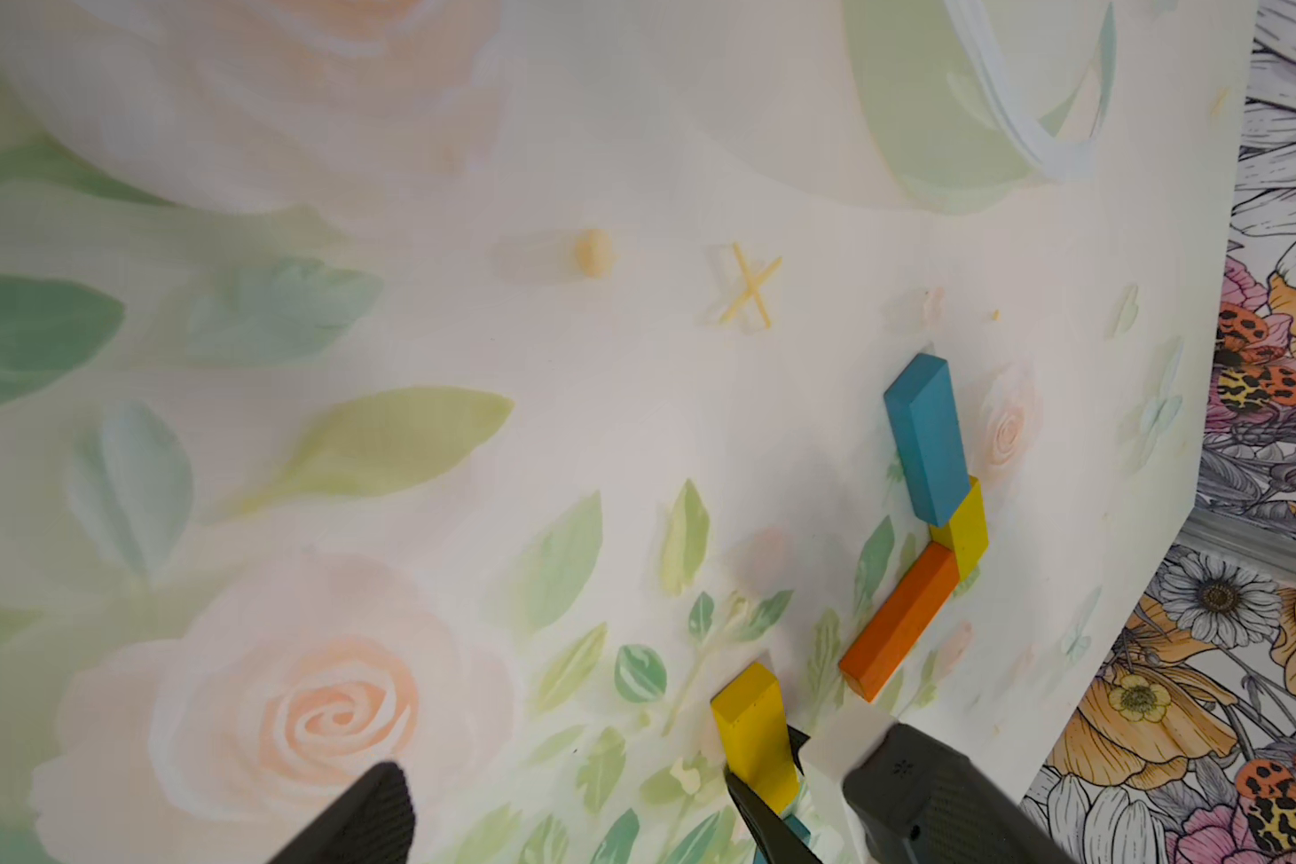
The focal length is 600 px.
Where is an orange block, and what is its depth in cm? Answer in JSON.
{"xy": [883, 645], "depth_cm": 31.5}
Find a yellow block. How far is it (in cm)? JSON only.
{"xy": [747, 708], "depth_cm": 26.2}
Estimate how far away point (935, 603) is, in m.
0.338
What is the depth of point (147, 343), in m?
0.113
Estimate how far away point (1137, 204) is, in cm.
36.0
